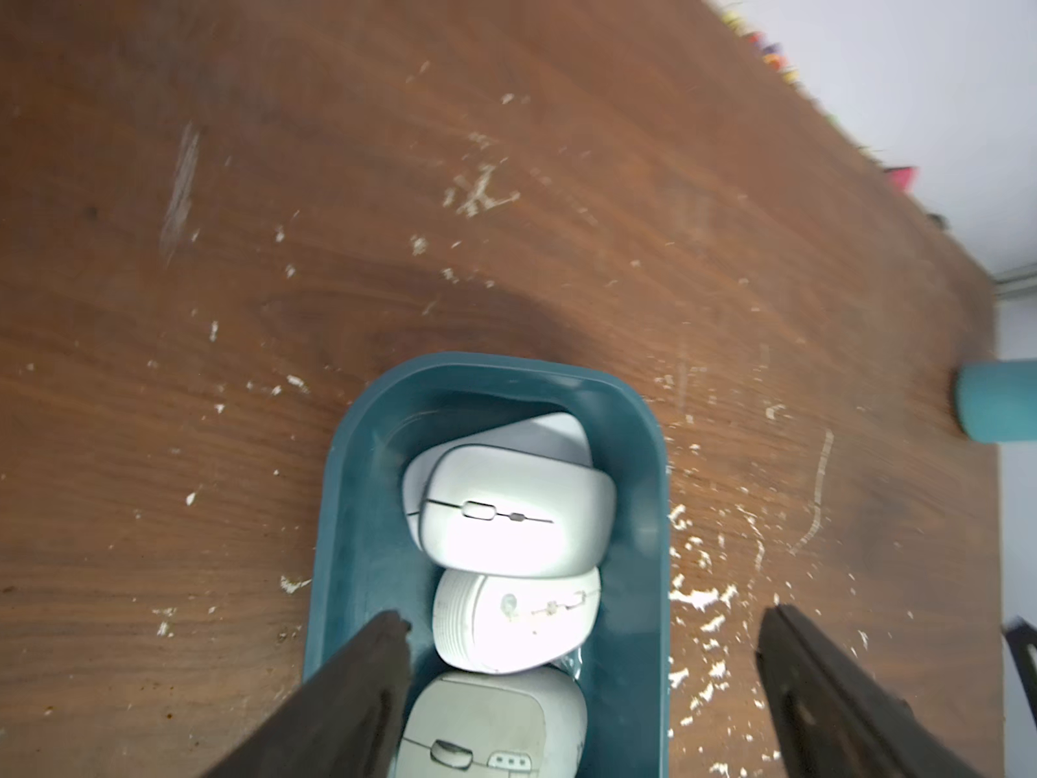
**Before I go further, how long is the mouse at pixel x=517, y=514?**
99 mm

